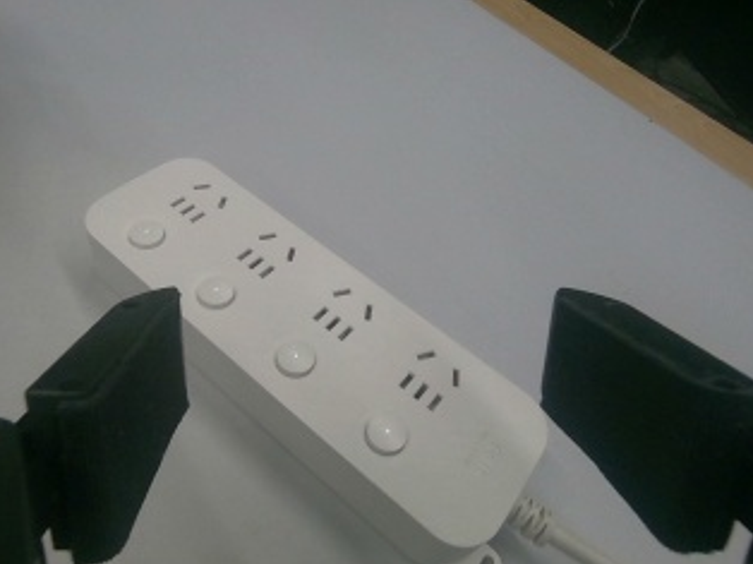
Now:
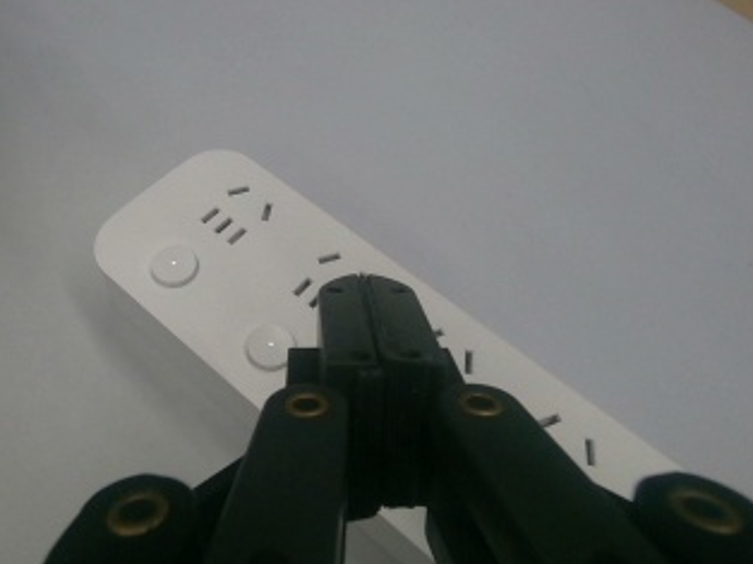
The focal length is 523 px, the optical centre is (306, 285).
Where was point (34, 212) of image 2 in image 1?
[36, 202]
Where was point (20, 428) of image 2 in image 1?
[10, 358]
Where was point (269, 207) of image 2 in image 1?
[225, 200]
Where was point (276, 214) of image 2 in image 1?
[230, 205]
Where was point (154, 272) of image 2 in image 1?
[130, 237]
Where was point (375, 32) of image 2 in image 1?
[326, 89]
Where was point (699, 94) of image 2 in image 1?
[581, 151]
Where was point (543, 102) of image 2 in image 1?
[456, 148]
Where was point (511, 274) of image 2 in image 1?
[419, 270]
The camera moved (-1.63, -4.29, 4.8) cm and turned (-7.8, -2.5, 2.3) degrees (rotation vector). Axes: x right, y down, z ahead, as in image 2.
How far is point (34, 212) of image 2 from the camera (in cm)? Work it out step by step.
Same point in image 1: (36, 202)
Lens distortion: small
With the camera's turn undone = (36, 202) rotated by (7.8, 2.5, -2.3) degrees = (52, 140)
Parallax in y = 140 - 212 = -72 px
Pixels from centre = 140 - 285 = -145 px
Depth = (focal length * move down - pixels from centre * move ahead) / parallax = (523 * (-4.29) - (-145) * 4.8) / (-72) = (-2243.67 - (-696)) / (-72) = -1547.67 / (-72) = 21.5 cm
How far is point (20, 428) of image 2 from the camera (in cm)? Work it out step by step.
Same point in image 1: (10, 358)
Lens distortion: small
With the camera's turn undone = (10, 358) rotated by (7.8, 2.5, -2.3) degrees = (44, 296)
Parallax in y = 296 - 428 = -132 px
Pixels from centre = 296 - 285 = 11 px
Depth = (focal length * move down - pixels from centre * move ahead) / parallax = (523 * (-4.29) - 11 * 4.8) / (-132) = (-2243.67 - 52.8) / (-132) = -2296.47 / (-132) = 17.4 cm
